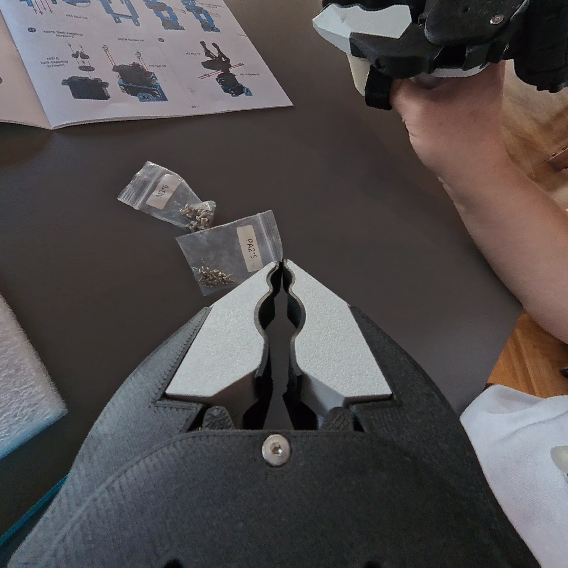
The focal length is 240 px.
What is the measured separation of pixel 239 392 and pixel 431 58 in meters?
0.222

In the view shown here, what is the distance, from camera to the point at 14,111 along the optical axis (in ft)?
0.514

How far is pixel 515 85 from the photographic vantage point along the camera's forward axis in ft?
11.897

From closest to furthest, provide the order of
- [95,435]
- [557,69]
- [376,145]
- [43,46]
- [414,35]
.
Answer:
[95,435], [557,69], [414,35], [43,46], [376,145]

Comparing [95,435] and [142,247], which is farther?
[142,247]

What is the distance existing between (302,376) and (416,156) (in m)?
0.328

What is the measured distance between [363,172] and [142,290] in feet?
0.764

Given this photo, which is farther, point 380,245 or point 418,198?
point 418,198

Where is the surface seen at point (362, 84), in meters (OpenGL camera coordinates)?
(0.074, 0.188, -0.224)

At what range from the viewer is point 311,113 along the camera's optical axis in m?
0.259

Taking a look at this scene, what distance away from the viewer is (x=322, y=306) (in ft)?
0.315

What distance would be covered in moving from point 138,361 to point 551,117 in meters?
5.979

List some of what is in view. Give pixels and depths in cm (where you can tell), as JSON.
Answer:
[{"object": "small clear zip bag", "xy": [224, 255]}, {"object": "white foam block", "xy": [21, 384], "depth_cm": 10.9}, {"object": "booklet", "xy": [138, 61], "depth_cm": 21.0}, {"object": "white garment", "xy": [522, 461], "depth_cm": 14.7}, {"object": "dark table", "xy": [338, 184], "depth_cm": 23.3}]

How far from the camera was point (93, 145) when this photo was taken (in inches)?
6.75

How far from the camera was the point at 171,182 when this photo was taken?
15.7 cm

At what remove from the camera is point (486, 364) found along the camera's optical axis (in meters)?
0.210

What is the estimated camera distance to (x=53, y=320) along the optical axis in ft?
0.427

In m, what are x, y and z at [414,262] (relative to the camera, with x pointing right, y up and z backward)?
(0.125, 0.021, -0.228)
